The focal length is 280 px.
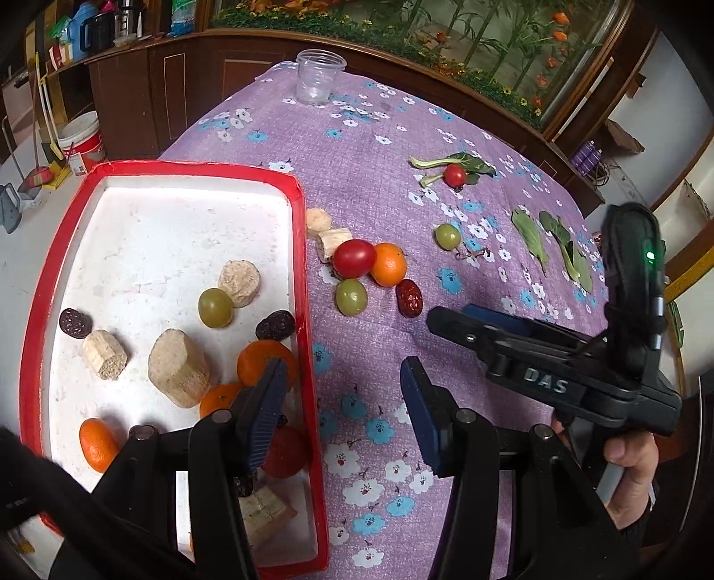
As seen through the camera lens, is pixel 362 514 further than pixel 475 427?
Yes

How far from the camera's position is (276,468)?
0.416ft

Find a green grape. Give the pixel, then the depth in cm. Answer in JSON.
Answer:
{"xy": [215, 307], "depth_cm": 16.1}

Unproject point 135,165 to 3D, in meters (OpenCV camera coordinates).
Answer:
(-0.186, -0.114, 0.173)

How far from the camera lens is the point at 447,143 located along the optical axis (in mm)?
428

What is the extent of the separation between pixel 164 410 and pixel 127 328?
6.3 centimetres

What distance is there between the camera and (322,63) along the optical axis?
11.70 inches

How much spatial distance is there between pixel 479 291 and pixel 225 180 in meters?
0.273

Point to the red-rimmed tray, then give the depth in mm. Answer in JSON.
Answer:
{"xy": [301, 250], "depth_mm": 196}

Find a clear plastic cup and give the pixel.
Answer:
[319,77]

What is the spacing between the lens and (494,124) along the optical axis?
1046mm

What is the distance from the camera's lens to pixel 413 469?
6.55 inches

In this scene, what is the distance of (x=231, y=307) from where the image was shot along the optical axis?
0.171 m

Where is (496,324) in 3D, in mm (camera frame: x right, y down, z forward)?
(115, 24, 183)

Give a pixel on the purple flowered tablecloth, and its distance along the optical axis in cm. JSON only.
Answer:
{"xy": [366, 147], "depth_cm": 33.3}

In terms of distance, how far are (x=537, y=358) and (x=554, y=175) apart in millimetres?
1664

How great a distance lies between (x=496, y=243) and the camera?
0.318 m

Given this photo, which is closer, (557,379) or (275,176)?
(557,379)

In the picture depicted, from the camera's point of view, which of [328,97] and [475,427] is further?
[328,97]

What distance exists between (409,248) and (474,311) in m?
0.096

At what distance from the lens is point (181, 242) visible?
189mm
